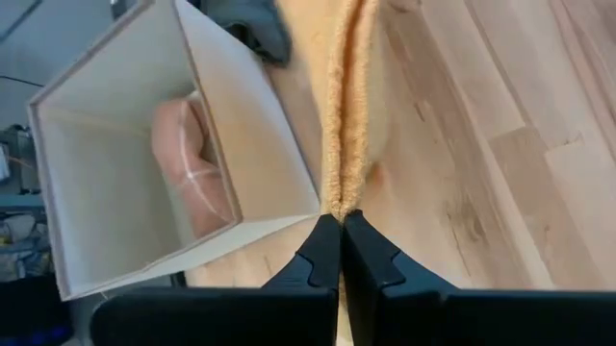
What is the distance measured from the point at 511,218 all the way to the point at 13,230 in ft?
9.544

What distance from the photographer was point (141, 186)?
0.522 meters

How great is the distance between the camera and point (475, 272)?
37.8cm

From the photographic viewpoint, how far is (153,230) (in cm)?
50.5

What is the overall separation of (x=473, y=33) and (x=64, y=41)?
2.854 meters

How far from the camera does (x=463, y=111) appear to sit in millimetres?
401

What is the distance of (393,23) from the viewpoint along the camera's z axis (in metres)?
0.449

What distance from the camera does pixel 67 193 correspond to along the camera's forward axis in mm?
411

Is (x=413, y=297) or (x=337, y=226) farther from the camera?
(x=337, y=226)

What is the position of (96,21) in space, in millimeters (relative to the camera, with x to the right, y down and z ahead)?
(-1478, -1068, 2128)

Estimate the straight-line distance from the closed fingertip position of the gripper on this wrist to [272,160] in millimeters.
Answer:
294

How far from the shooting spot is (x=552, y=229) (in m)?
0.350

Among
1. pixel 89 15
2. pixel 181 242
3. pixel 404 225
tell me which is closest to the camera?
pixel 404 225

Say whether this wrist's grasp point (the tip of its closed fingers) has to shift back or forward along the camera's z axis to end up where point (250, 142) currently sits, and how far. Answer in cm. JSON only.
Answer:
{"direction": "forward", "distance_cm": 25.1}

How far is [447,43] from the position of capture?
41.8 cm

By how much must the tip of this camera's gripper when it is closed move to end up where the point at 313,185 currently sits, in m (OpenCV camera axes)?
(-0.006, -0.005, 0.367)

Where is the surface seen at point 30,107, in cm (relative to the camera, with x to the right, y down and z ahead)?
(-39.2, -9.6, 43.1)

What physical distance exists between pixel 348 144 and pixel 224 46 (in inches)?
13.60

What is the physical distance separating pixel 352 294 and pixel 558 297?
0.185ft

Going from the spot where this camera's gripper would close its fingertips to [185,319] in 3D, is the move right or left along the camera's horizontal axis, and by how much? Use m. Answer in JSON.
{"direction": "left", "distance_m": 0.024}

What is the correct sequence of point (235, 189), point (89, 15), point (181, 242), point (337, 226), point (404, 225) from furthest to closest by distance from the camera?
point (89, 15)
point (181, 242)
point (404, 225)
point (235, 189)
point (337, 226)

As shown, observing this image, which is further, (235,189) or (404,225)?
(404,225)

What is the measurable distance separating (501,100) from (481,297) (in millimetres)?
427

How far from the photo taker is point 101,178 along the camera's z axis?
18.27 inches

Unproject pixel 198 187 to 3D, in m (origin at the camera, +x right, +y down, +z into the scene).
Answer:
(-0.157, 0.017, 0.437)

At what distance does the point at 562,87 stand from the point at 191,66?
42.0 centimetres
